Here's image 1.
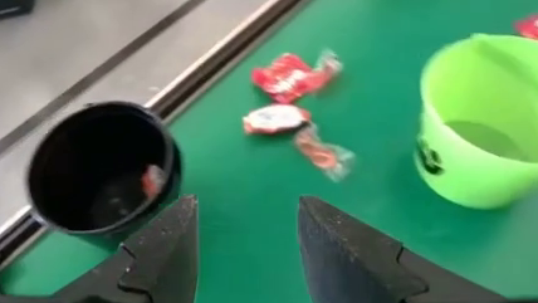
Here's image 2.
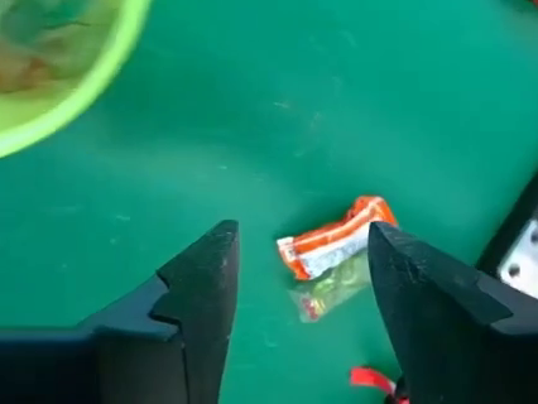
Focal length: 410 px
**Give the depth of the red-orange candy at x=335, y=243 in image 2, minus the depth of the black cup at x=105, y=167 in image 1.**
-21.8 cm.

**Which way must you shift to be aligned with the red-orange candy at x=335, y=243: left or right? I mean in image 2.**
Right.

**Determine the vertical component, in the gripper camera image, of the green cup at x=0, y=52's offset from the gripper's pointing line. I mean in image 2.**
Up: 4.2 cm.

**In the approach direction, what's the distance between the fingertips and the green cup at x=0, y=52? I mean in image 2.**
10.3 cm.

